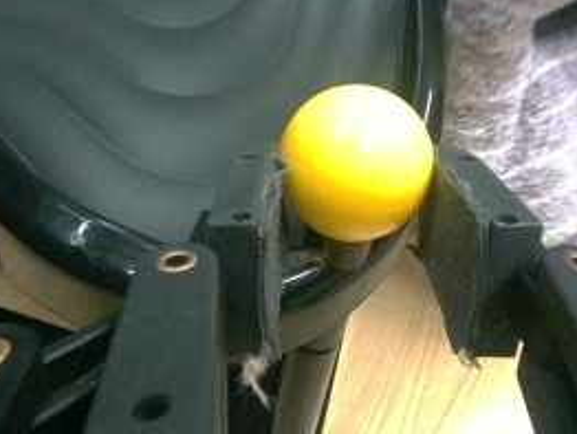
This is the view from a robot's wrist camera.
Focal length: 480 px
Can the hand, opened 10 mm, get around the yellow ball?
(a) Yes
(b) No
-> b
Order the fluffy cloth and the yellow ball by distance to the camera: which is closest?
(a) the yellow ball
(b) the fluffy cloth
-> a
